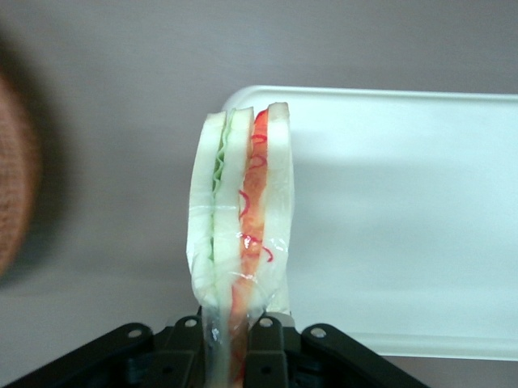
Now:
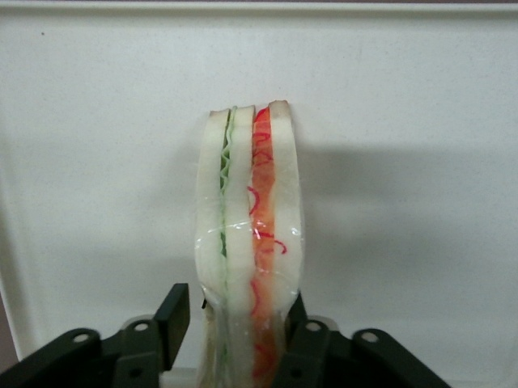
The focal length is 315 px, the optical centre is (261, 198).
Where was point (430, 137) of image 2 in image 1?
out of view
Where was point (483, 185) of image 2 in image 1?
out of view
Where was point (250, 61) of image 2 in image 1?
[418, 123]
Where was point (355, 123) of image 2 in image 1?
[480, 162]
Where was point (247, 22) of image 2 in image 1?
[419, 99]
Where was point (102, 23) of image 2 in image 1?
[326, 97]
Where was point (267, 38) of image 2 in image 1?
[431, 109]
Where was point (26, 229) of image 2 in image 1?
hidden
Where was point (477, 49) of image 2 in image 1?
out of view
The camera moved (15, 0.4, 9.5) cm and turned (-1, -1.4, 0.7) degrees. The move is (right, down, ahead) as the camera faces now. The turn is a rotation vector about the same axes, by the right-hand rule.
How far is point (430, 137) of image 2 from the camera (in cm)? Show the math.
Same point in image 1: out of view, so can't triangulate
Depth by eye ≈ 18.4 cm
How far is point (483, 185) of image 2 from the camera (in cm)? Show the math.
Same point in image 1: out of view, so can't triangulate
Depth by eye ≈ 19.1 cm
